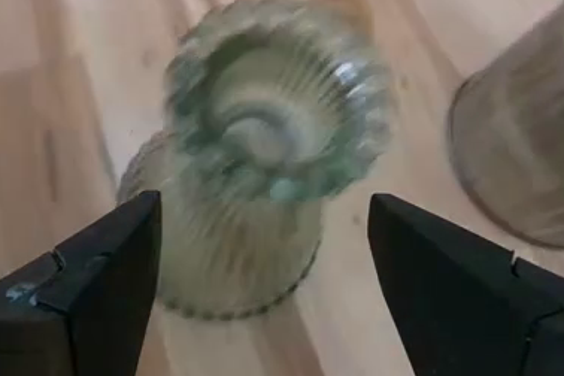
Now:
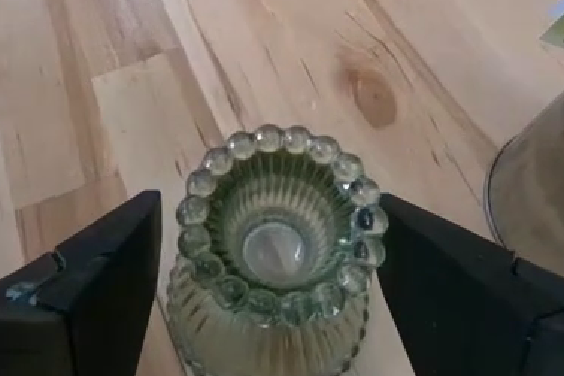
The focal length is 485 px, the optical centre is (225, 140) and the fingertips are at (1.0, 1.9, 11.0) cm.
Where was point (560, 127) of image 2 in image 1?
[539, 47]
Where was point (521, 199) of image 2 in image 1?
[486, 120]
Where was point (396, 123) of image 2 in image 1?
[370, 44]
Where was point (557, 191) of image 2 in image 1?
[528, 108]
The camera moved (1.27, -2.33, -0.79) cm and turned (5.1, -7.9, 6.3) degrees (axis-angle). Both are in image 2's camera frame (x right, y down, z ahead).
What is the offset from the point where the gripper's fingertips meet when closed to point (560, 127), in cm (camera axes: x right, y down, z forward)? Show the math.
In image 1: (539, 47)
Lens distortion: small
Without the rotation = (539, 47) rotated by (-5.1, 7.9, -6.3) degrees = (626, 43)
Disparity in y = 43 − 127 = -84 px
Pixels from centre = 43 − 140 = -97 px
Depth = (focal length × move down − pixels from centre × move ahead) ÷ disparity = (485 × (-2.33) − (-97) × (-0.79)) ÷ (-84) = (-1130.05 − 76.63) ÷ (-84) = -1206.68 ÷ (-84) = 14.4 cm
Right of the camera ≈ 10.1 cm
Down from the camera ≈ -0.4 cm
Offset = (right, down, depth) − fingertips = (10.1, -0.4, 14.4) − (1.0, 1.9, 11.0) = (9.1, -2.3, 3.4) cm
Between the fingers? no
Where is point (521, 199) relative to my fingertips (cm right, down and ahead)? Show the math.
In image 1: (486, 120)
Lens distortion: small
Without the rotation = (486, 120) rotated by (-5.1, 7.9, -6.3) degrees = (577, 128)
Disparity in y = 128 − 199 = -71 px
Pixels from centre = 128 − 140 = -12 px
Depth = (focal length × move down − pixels from centre × move ahead) ÷ disparity = (485 × (-2.33) − (-12) × (-0.79)) ÷ (-71) = (-1130.05 − 9.48) ÷ (-71) = -1139.53 ÷ (-71) = 16.0 cm
Right of the camera = (x − centre x) × depth ÷ focal length = (521 − 225) × 16.0 ÷ 485 = 9.8 cm
Down from the camera = (y − centre y) × depth ÷ focal length = (199 − 140) × 16.0 ÷ 485 = 1.9 cm
Offset = (right, down, depth) − fingertips = (9.8, 1.9, 16.0) − (1.0, 1.9, 11.0) = (8.8, 0.0, 5.0) cm
Between the fingers? no
